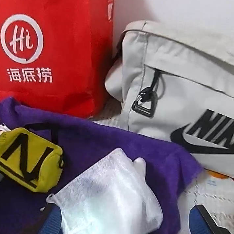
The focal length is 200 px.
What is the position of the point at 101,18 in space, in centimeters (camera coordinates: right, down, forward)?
(-2.4, -15.3, 28.5)

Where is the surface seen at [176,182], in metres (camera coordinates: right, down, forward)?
(0.074, 0.079, 0.231)

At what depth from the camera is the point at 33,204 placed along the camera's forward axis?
22.8cm

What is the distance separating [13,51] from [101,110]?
195mm

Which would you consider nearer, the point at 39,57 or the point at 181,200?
the point at 181,200

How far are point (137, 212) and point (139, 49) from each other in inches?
7.93

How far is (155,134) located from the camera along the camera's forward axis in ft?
0.928

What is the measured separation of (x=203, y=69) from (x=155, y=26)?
0.081 metres

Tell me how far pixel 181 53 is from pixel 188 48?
12 millimetres

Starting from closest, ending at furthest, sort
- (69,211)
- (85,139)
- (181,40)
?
(69,211) → (181,40) → (85,139)

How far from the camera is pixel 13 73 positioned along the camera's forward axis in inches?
12.53

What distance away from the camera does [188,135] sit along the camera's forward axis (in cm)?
25.3

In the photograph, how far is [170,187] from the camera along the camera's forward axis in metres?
0.226

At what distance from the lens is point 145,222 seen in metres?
0.165

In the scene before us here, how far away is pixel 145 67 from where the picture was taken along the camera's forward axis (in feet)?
0.870

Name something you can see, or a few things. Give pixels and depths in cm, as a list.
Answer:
- purple towel (95, 140): 30.4 cm
- yellow pouch (25, 158): 25.0 cm
- red paper bag (43, 35): 26.6 cm
- white glove (111, 209): 16.9 cm
- grey Nike bag (213, 107): 23.3 cm

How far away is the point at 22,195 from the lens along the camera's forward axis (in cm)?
23.9

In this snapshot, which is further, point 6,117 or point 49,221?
point 6,117
